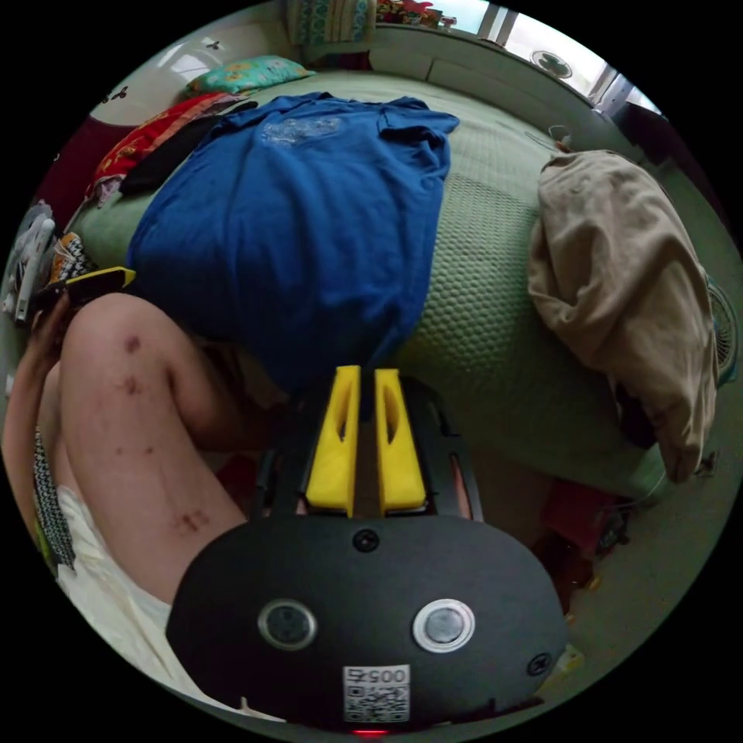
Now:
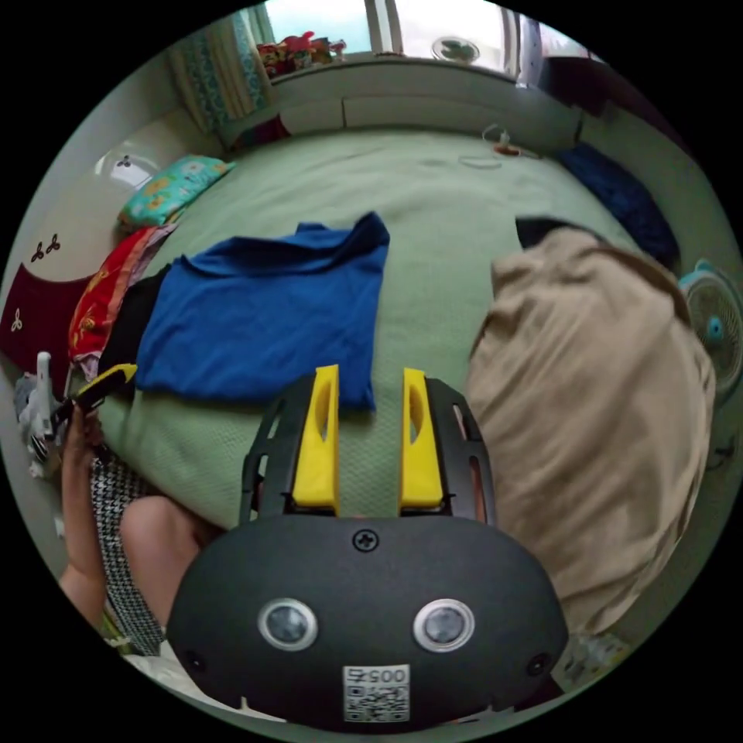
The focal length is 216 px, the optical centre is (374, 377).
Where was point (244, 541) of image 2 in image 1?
on the gripper
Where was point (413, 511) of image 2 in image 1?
on the gripper
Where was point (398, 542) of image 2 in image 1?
on the gripper
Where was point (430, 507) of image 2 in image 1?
on the gripper
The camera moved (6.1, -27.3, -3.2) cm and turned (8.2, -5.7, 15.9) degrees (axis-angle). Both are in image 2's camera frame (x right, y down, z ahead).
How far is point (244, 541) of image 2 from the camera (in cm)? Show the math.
Same point in image 1: it moves with the camera, so can't triangulate
Estimated depth ≈ 4.1 cm
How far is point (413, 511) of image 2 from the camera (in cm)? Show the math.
Same point in image 1: it moves with the camera, so can't triangulate
Estimated depth ≈ 6.0 cm
